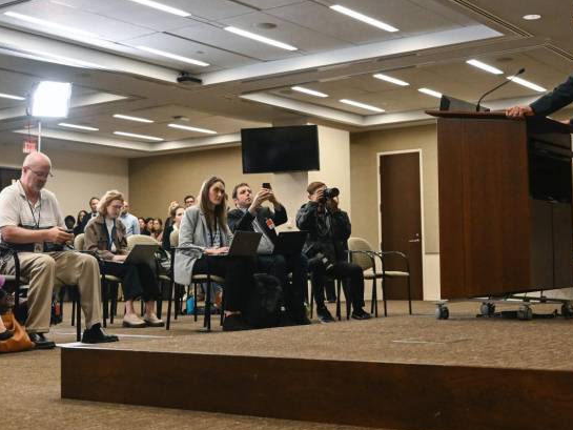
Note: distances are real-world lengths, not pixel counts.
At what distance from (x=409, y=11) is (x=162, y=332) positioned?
4.02m

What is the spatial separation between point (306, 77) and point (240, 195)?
3.13m

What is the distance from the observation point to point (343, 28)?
892 centimetres

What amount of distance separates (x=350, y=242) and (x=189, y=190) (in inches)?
342

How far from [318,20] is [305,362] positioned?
6.74 m

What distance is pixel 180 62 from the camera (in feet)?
33.5

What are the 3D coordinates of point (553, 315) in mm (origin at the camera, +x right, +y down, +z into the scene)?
(1219, 459, 3923)

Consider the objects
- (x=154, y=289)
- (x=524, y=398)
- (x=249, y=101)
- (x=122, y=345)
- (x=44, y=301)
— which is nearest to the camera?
(x=524, y=398)

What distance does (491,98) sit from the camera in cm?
1255

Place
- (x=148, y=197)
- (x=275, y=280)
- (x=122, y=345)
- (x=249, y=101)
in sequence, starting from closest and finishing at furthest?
(x=122, y=345), (x=275, y=280), (x=249, y=101), (x=148, y=197)

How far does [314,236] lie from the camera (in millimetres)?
7582

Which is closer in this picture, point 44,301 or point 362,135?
point 44,301

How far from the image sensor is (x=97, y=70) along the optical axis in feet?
32.6

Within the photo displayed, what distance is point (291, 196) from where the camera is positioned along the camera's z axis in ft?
42.4

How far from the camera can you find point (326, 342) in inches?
107

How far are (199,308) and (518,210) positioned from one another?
6.71 metres

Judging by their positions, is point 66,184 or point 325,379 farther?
point 66,184

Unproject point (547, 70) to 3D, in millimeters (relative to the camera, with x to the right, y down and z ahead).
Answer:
(3237, -1788, 10516)

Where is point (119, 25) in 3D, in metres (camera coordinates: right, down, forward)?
(-1.71, -1.94, 8.68)

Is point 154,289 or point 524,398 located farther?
point 154,289

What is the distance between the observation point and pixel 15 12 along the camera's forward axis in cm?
815

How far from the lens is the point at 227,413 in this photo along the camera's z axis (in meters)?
2.41

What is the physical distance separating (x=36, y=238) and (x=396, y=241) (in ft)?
33.0
